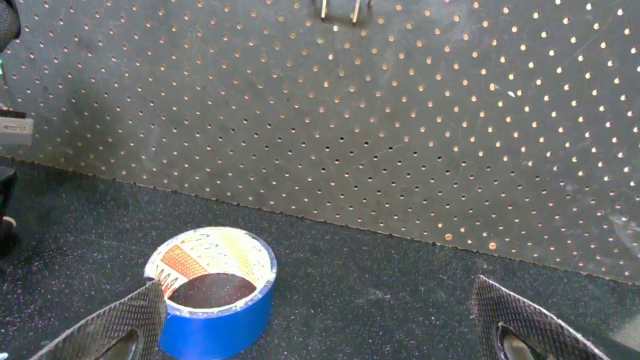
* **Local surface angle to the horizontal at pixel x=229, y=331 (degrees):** 85
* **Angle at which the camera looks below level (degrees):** 30
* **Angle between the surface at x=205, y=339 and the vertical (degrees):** 2
